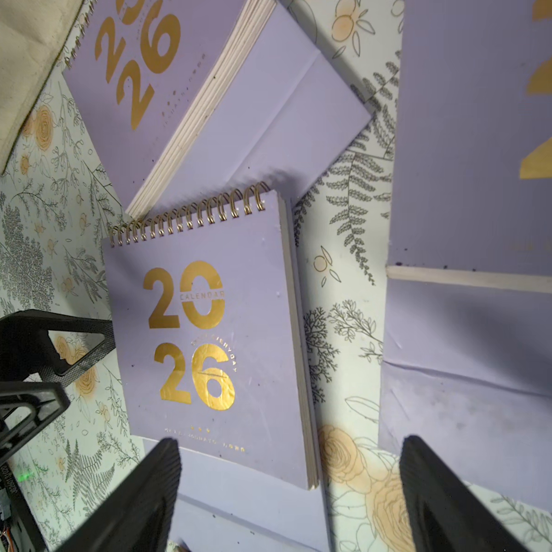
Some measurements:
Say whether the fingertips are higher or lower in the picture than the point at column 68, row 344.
lower
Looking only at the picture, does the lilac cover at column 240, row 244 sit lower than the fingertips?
no
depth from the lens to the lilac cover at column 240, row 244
6.2 inches
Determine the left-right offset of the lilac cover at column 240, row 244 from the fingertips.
1.0 inches left
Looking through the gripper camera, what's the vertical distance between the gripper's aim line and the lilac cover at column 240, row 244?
1.2 inches up
